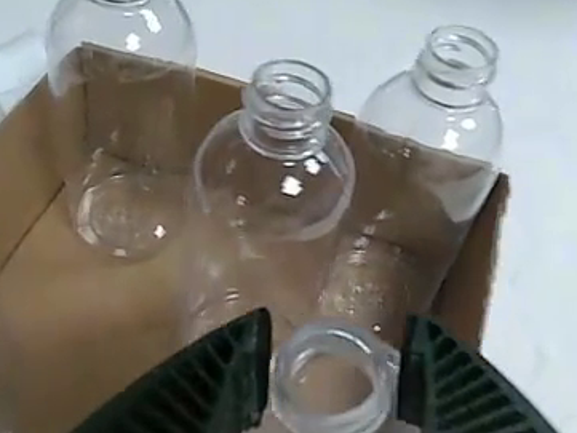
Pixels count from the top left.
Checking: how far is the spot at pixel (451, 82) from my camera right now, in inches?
about 7.5 inches
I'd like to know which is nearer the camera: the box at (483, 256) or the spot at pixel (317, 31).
the box at (483, 256)
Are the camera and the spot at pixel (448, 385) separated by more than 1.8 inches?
yes
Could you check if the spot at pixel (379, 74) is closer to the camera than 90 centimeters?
yes
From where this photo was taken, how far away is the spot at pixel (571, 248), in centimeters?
about 32.1 centimeters
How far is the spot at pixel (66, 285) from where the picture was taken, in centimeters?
about 26.2 centimeters
